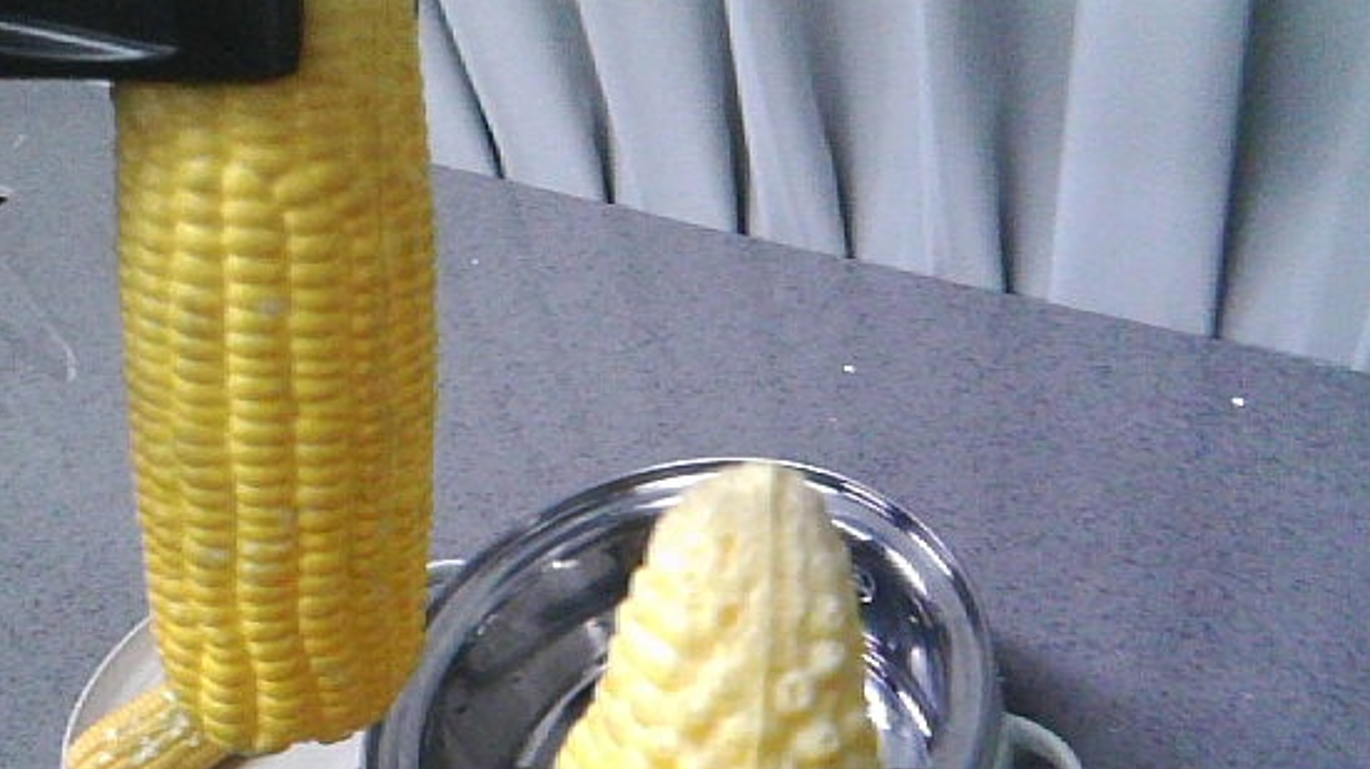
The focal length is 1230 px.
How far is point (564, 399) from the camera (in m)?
0.785
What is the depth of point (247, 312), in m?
0.185
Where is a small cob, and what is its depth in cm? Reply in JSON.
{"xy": [277, 230], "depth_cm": 18.2}
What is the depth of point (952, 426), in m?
0.694
